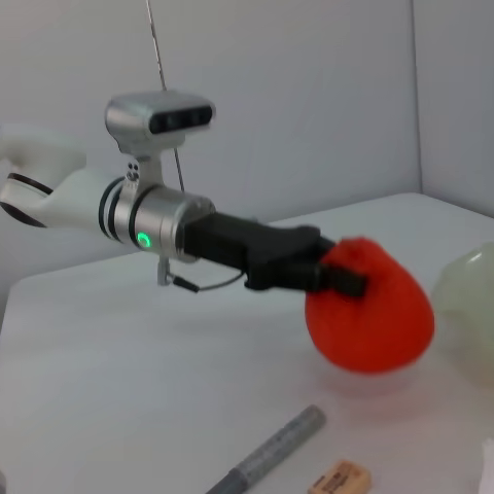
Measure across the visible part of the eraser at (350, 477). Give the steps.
Actual size ≈ 2.8 cm
Edges: (321, 477), (371, 477)
Size in pixels = 371 - 321 = 50 px
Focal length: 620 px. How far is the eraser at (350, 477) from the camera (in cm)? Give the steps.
Distance = focal length × actual size / size in pixels = 620 × 2.8 / 50 = 34.7 cm
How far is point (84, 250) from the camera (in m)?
0.867
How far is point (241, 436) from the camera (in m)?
0.434
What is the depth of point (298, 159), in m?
0.911
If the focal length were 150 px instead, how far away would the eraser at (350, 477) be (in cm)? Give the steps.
Distance = focal length × actual size / size in pixels = 150 × 2.8 / 50 = 8.4 cm
